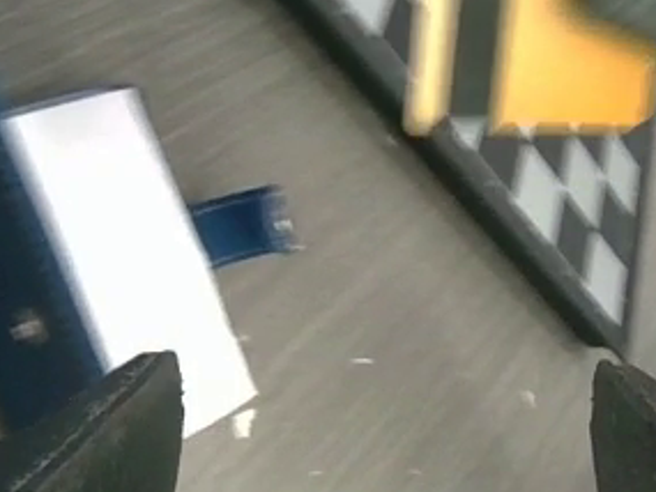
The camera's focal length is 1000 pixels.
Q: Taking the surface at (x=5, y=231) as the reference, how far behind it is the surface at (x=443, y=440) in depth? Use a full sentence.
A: The extra depth of the surface at (x=443, y=440) over the surface at (x=5, y=231) is 17.8 cm.
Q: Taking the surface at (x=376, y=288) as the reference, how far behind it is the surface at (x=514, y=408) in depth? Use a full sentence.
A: The extra depth of the surface at (x=514, y=408) over the surface at (x=376, y=288) is 6.1 cm.
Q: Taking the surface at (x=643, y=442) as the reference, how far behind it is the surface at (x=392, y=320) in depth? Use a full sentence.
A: The extra depth of the surface at (x=392, y=320) over the surface at (x=643, y=442) is 27.8 cm.
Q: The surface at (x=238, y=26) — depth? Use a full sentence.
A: The camera's distance to the surface at (x=238, y=26) comes out to 35.5 cm.
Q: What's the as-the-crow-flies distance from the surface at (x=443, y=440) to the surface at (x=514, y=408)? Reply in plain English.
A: Straight-line distance, the surface at (x=443, y=440) to the surface at (x=514, y=408): 6.1 cm.
